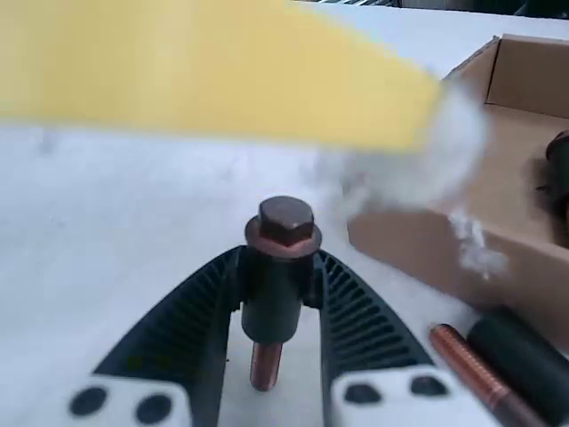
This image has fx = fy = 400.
the point at (23, 401) depth (from camera): 15.4 cm
3D distance between the bare copper bolt located at (468, 365) and the loose black sleeve located at (524, 363): 1.6 cm
the loose black sleeve located at (524, 363) distance from lens: 12.3 cm
deeper object, the bare copper bolt located at (468, 365) vs the point at (406, 42): The point at (406, 42)
3D distance between the point at (524, 376) and the point at (440, 234): 5.0 cm
sensor-to-point at (524, 376) distance: 12.1 cm
